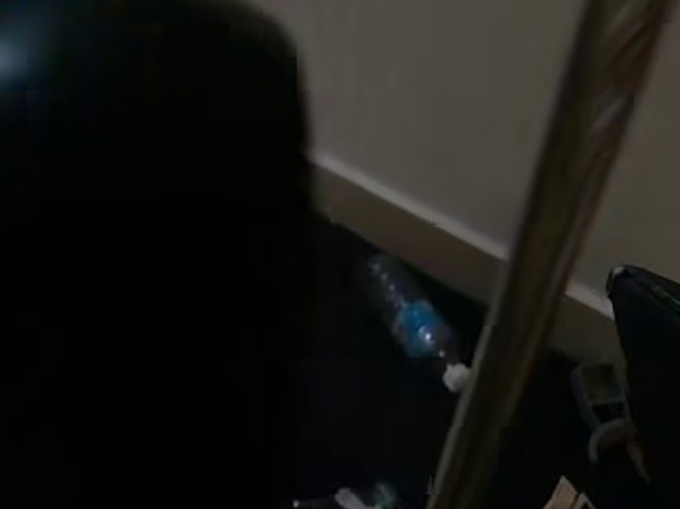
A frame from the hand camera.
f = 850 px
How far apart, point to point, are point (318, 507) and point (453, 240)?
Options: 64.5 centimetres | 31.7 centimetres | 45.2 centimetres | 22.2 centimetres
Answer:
31.7 centimetres
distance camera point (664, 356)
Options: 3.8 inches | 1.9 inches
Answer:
3.8 inches
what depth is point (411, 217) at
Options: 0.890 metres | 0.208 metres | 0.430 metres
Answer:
0.890 metres
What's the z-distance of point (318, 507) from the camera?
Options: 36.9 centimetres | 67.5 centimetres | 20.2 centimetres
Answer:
67.5 centimetres
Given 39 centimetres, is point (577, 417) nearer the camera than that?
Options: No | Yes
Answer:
No
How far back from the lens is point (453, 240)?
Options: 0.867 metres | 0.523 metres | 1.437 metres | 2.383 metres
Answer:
0.867 metres
